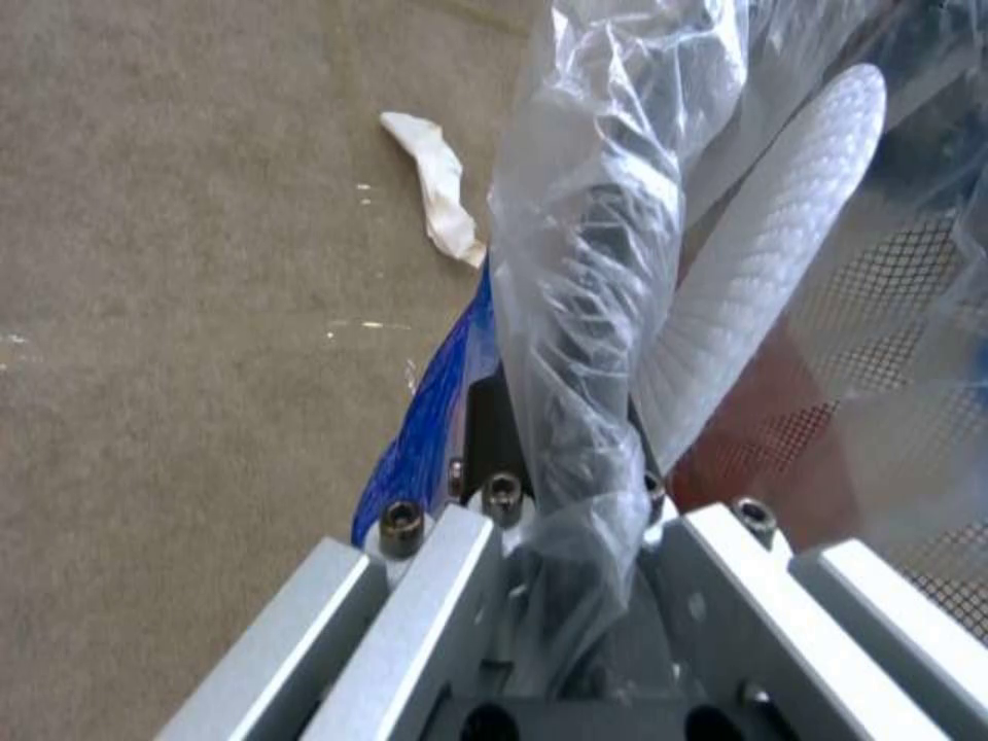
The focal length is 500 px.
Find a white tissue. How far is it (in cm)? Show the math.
Position in the image: (437, 185)
Opposite edges: (409, 114), (472, 268)
Apparent span = sqrt((472 - 409)**2 + (268 - 114)**2) = 166 px
Real span ~ 21.8 cm
Depth = focal length * real span / apparent span = 500 * 21.8 / 166 = 65.7 cm
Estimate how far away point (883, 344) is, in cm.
18.9
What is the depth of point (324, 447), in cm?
49.5
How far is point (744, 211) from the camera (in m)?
0.14
